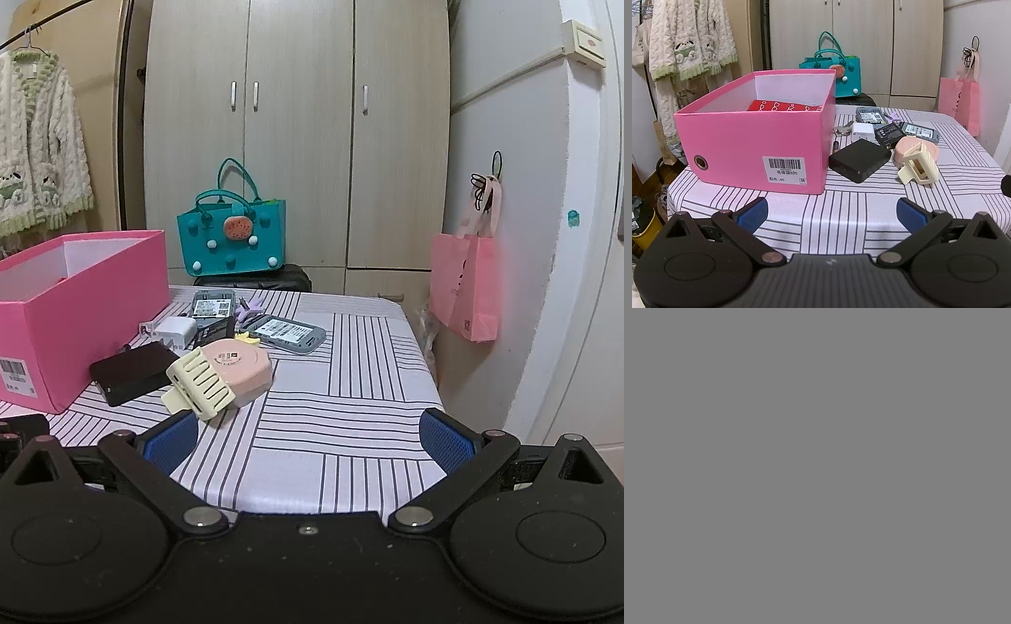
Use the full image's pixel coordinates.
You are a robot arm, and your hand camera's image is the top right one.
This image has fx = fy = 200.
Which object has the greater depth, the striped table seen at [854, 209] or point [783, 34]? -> point [783, 34]
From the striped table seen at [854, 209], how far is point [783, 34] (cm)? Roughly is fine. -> 107 centimeters
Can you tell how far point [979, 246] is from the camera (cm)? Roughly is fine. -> 5 centimeters
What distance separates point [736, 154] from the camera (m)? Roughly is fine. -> 0.23 meters
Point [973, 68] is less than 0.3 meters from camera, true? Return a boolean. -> false
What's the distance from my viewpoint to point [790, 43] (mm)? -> 999 millimeters
